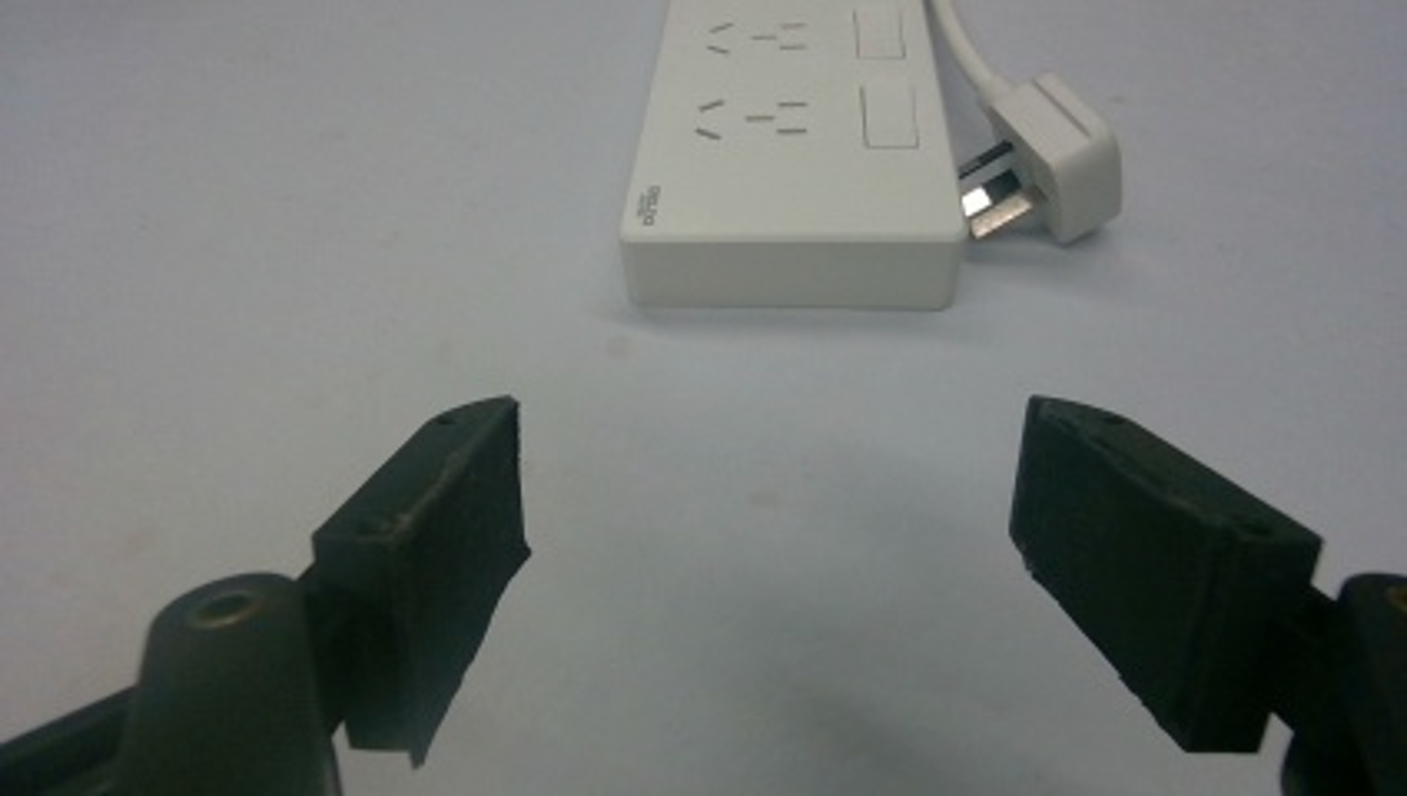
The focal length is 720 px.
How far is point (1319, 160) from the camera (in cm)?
21.3
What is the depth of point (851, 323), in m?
0.190
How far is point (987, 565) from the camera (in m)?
0.148
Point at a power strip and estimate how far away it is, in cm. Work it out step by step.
Position in the image: (794, 207)
Edge pixels: (638, 154), (950, 154)
Size in the image = 950 - 638 = 312 px
Actual size ~ 8.3 cm
Distance from the camera = focal length * actual size / size in the image = 720 * 8.3 / 312 = 19.2 cm
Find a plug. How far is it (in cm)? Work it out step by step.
Position in the image: (1063, 180)
Edge pixels: (980, 157), (1119, 157)
Size in the image = 1119 - 980 = 139 px
Actual size ~ 3.4 cm
Distance from the camera = focal length * actual size / size in the image = 720 * 3.4 / 139 = 17.6 cm
